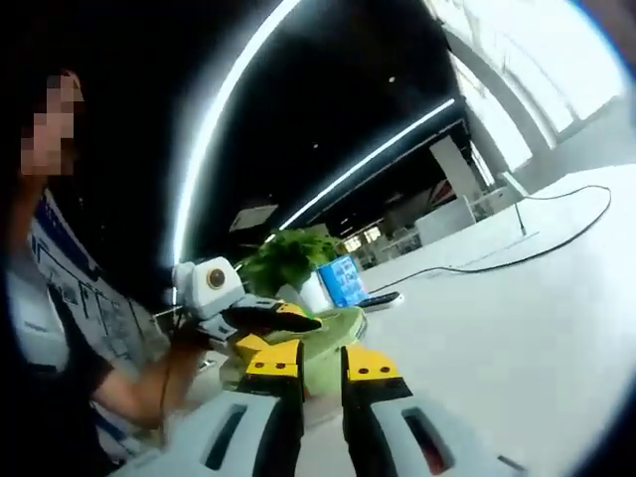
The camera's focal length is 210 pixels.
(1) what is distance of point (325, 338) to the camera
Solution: ~0.18 metres.
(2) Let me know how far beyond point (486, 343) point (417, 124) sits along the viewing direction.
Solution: ~3.21 metres.
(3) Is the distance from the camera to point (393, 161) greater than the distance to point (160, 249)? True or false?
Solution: True.
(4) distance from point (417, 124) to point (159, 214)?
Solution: ~4.87 metres.
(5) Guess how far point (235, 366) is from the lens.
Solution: ~0.18 metres.
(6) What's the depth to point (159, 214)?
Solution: ~2.55 metres.
